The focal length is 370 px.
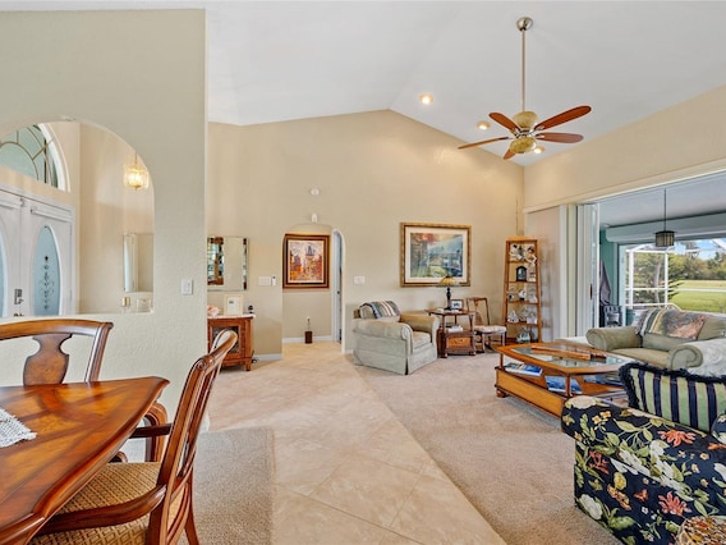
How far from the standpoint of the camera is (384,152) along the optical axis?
19.3 ft

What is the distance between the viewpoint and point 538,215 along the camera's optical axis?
6.16m

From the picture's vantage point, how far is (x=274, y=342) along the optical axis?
18.0 ft

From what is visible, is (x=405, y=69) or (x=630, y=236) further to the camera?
(x=630, y=236)

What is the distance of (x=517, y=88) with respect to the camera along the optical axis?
447 cm

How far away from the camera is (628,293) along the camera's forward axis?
8.59m

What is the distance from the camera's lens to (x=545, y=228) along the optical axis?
19.6 feet

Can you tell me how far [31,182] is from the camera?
146 inches

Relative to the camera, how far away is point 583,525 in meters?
1.84

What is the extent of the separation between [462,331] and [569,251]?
2024 mm

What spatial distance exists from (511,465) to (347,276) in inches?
146

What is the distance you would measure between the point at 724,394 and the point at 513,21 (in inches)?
139

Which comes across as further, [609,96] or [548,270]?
[548,270]

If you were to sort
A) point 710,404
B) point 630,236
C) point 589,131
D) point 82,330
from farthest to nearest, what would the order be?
1. point 630,236
2. point 589,131
3. point 82,330
4. point 710,404

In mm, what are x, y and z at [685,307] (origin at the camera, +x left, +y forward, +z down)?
(-7064, 7940, 769)

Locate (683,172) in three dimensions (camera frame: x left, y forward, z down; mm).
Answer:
(-3369, 3818, -1055)

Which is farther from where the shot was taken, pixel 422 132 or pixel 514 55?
pixel 422 132

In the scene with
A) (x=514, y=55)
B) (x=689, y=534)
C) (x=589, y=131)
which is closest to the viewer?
(x=689, y=534)

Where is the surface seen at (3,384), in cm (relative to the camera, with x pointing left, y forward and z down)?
(258, 273, 80)

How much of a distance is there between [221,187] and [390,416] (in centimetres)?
387

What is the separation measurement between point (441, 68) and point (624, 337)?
12.6ft

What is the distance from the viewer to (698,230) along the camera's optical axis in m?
6.68

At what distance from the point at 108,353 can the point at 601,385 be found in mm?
4062
